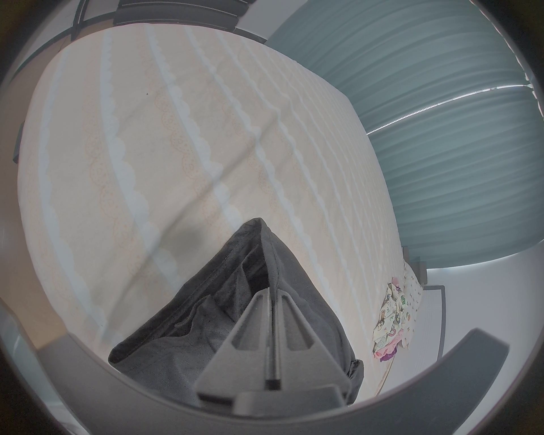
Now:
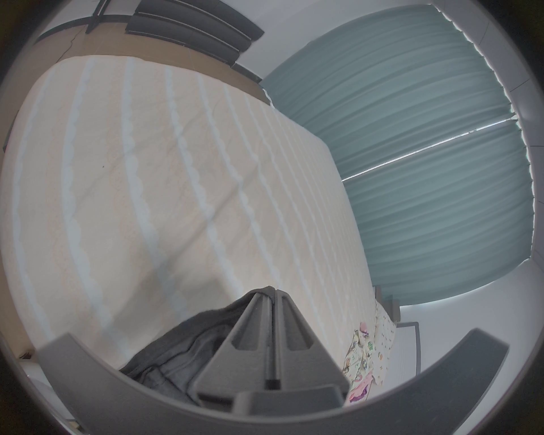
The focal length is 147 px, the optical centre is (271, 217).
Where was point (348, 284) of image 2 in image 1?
[381, 234]
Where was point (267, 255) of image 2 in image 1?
[312, 184]
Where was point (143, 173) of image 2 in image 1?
[188, 98]
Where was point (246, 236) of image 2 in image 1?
[291, 162]
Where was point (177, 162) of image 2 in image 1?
[218, 92]
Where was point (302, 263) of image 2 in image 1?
[342, 200]
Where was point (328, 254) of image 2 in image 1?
[363, 199]
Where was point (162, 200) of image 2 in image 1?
[209, 120]
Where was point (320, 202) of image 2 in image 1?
[350, 148]
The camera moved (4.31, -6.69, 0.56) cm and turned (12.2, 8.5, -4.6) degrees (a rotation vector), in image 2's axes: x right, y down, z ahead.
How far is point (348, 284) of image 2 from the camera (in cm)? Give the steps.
Same point in image 1: (381, 234)
Lens distortion: too large to triangulate
Depth by eye: about 57.4 cm
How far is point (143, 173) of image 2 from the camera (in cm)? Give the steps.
Same point in image 1: (188, 98)
Lens distortion: too large to triangulate
Depth by eye: about 13.4 cm
